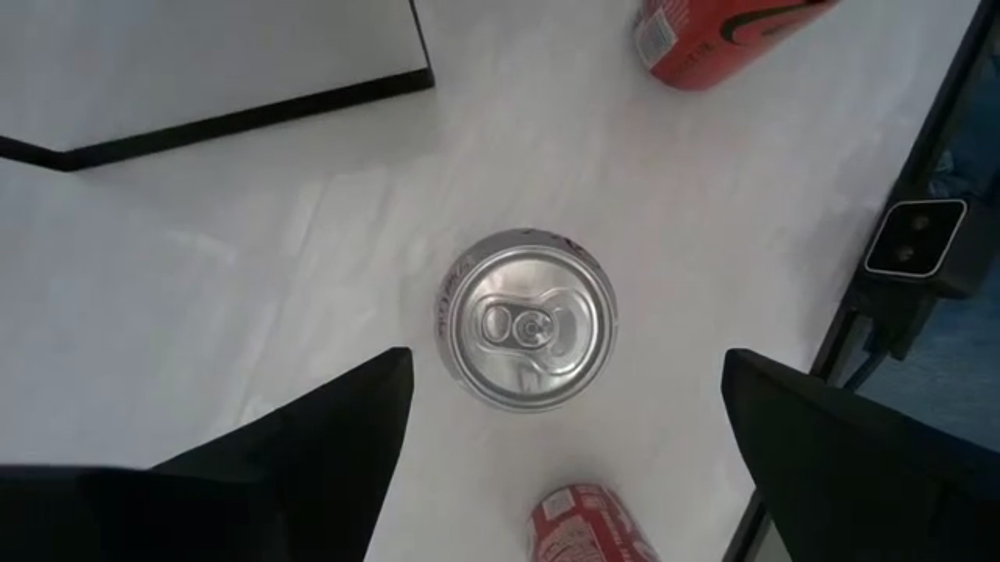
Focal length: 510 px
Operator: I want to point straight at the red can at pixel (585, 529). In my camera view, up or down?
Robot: Down.
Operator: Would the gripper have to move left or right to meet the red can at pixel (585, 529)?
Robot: Right.
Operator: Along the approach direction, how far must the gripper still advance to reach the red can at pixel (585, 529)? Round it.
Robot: About 9 cm.
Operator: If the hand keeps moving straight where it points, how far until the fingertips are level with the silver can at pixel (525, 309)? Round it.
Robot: About 5 cm.
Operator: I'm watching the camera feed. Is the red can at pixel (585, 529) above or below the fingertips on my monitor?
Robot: Below.
